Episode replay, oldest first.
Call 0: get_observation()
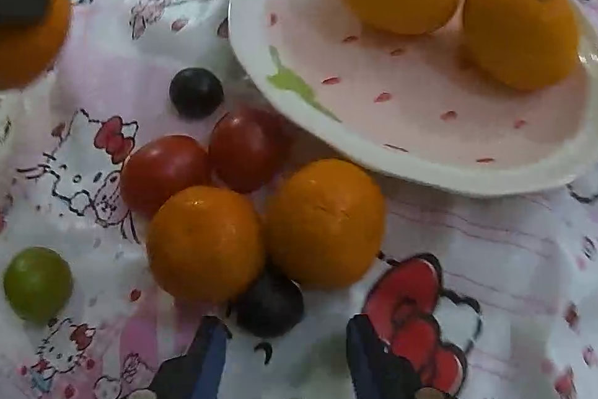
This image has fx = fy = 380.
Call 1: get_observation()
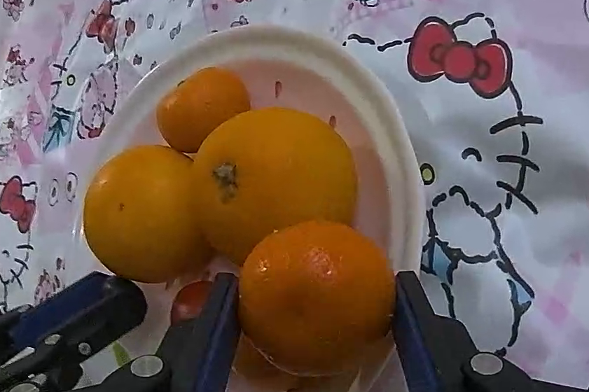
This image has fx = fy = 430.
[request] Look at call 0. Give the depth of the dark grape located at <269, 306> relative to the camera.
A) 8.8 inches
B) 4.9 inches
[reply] B)
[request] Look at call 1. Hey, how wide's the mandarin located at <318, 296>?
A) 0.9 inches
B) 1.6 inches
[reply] B)
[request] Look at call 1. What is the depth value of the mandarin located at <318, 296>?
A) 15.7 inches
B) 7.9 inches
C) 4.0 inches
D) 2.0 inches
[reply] C)
